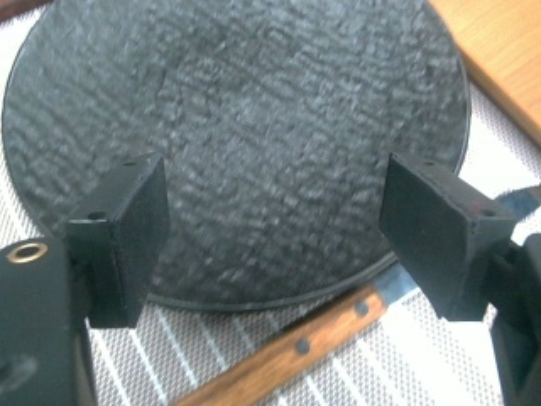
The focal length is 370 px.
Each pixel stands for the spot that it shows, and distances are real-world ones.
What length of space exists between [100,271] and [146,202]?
0.073 ft

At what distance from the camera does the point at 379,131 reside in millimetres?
212

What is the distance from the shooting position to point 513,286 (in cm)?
7.5

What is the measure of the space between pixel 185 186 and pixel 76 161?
0.205ft

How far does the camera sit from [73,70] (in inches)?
8.76

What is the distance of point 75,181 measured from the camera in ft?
0.622

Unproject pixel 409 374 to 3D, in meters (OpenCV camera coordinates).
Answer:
(0.065, 0.080, 0.173)

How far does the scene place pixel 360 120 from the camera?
0.215 m

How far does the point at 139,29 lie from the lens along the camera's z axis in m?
0.240

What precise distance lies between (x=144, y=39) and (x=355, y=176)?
16.2 centimetres

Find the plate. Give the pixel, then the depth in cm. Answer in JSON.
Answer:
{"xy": [237, 144], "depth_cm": 20.5}

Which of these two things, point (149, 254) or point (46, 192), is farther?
point (46, 192)

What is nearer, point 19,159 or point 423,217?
point 423,217

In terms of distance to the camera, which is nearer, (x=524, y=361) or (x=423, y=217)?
(x=524, y=361)

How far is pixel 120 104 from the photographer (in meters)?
0.214

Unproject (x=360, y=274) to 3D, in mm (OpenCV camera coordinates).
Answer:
(43, 35, 178)

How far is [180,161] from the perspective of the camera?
0.198 meters

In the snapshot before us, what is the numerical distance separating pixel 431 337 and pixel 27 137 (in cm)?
23.8
